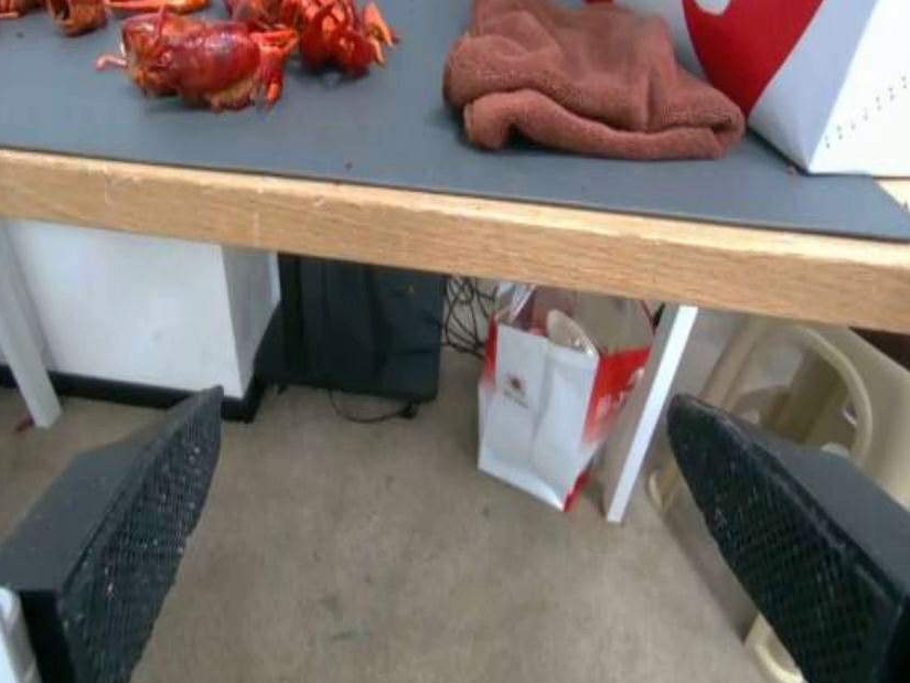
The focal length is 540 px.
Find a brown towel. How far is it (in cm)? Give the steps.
Location: (589, 79)
Edge pixels: (447, 61), (701, 81)
Apparent size = sqrt((701 - 447)^2 + (81 - 61)^2) = 255 px
Real size: about 13.1 cm
Depth = focal length * real size / apparent size = 540 * 13.1 / 255 = 27.7 cm
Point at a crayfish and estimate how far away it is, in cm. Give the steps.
Location: (221, 66)
Edge pixels: (122, 49), (283, 75)
Apparent size = sqrt((283 - 122)^2 + (75 - 49)^2) = 163 px
Real size: about 8.1 cm
Depth = focal length * real size / apparent size = 540 * 8.1 / 163 = 26.8 cm
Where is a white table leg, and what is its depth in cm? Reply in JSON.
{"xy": [633, 433], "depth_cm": 106.0}
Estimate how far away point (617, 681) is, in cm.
94.0
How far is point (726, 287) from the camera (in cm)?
22.0
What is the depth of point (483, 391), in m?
1.139
